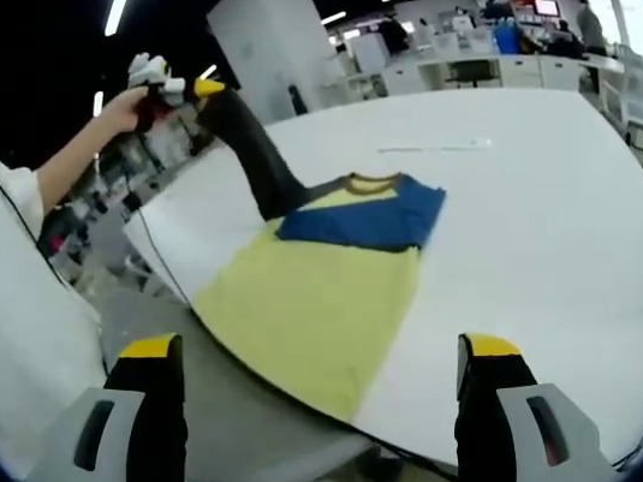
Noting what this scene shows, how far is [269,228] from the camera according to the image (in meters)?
0.536

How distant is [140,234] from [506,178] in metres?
1.397

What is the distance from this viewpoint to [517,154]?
0.401 meters

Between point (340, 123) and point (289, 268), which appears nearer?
point (289, 268)

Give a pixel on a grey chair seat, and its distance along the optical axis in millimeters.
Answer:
(228,429), 244 millimeters

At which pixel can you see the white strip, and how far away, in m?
[438, 147], 0.544 m

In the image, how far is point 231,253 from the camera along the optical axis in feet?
1.788

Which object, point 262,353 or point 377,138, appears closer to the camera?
point 262,353

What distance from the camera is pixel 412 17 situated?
13.273 feet

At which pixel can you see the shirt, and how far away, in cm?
(311, 286), 37.8 cm

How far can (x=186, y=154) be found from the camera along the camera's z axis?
16.524 ft

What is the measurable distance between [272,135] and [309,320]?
1.220 meters

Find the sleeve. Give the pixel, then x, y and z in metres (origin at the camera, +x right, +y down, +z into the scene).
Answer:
(252, 160), at (-0.135, -0.157, 0.472)

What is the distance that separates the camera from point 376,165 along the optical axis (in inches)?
23.10

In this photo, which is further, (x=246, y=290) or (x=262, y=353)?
(x=246, y=290)

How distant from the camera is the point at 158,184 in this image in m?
4.744

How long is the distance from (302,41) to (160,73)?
3048mm

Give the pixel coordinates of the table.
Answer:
(540, 238)

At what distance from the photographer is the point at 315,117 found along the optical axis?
4.118ft

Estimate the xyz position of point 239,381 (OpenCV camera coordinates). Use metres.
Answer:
(-0.112, 0.196, 0.302)

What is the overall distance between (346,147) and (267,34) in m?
2.739

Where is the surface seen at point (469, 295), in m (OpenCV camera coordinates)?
(0.176, 0.067, 0.264)
